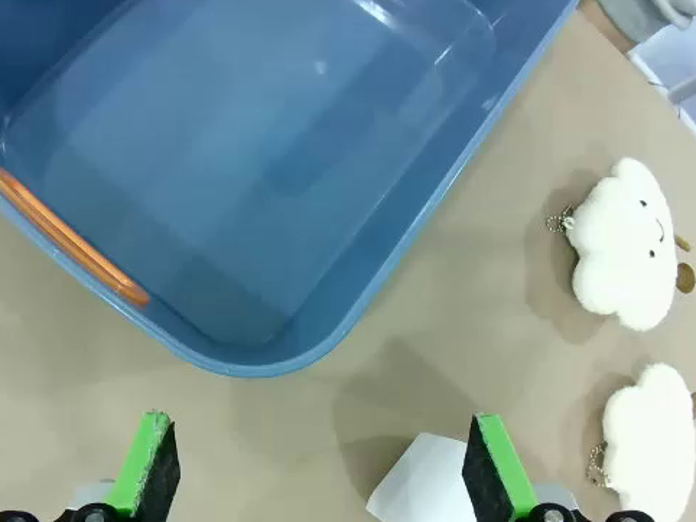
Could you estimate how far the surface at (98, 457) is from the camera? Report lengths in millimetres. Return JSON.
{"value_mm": 220}

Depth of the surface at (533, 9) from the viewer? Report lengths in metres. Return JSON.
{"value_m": 0.250}

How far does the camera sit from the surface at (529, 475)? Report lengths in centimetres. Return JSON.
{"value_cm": 26.8}

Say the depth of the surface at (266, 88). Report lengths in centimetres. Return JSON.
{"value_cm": 26.1}

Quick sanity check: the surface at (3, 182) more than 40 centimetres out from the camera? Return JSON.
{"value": false}

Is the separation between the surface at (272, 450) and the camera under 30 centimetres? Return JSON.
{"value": true}

